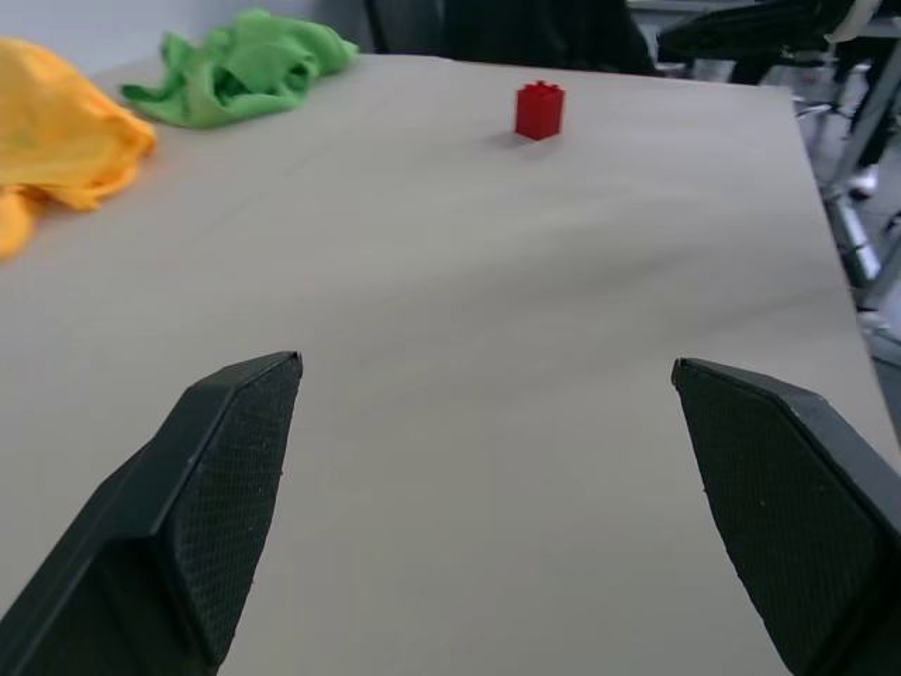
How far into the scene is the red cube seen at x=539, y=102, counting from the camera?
The red cube seen at x=539, y=102 sits about 49.6cm away.
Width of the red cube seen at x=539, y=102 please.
Probably around 4.1cm.
